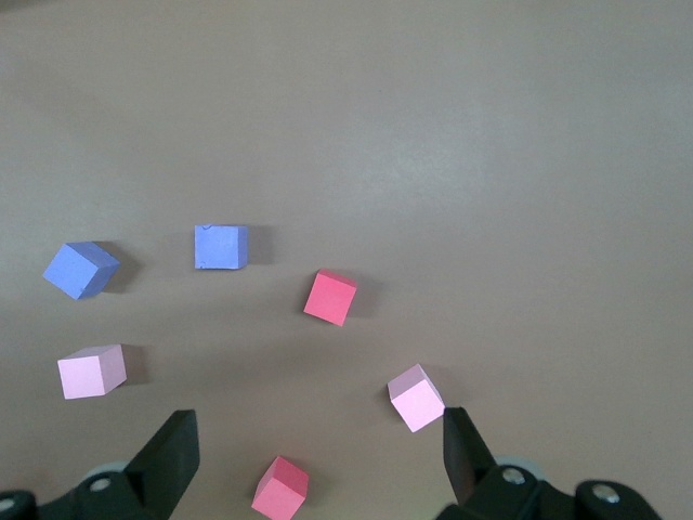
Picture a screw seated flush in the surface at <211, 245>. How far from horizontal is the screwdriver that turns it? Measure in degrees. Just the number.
89
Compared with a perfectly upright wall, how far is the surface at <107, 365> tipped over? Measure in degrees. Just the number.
0
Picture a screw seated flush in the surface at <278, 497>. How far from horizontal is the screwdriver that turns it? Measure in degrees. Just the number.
89
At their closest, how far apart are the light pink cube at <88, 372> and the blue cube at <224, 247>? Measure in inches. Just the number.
8
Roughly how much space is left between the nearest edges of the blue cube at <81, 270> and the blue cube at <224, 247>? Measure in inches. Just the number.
5
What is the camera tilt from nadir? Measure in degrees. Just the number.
6
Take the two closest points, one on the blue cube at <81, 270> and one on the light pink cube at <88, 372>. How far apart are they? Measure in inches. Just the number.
3
